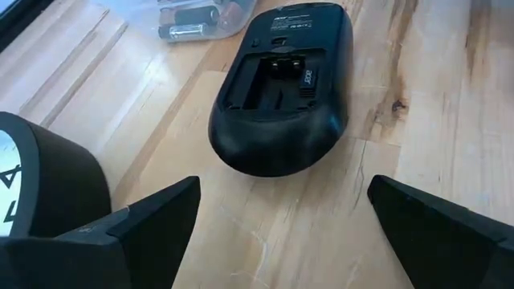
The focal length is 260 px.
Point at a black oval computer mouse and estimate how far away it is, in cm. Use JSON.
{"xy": [277, 124], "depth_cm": 10.4}
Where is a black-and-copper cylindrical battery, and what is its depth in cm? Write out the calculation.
Position in the image: (198, 15)
Opposite edges: (175, 15), (218, 15)
Span in the image = 218 − 175 = 43 px
True span ≈ 3.2 cm
Distance = focal length × true span ÷ span in the image = 260 × 3.2 ÷ 43 = 19.3 cm
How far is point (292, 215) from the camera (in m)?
0.118
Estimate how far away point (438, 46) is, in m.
0.139
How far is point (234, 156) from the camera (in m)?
0.109
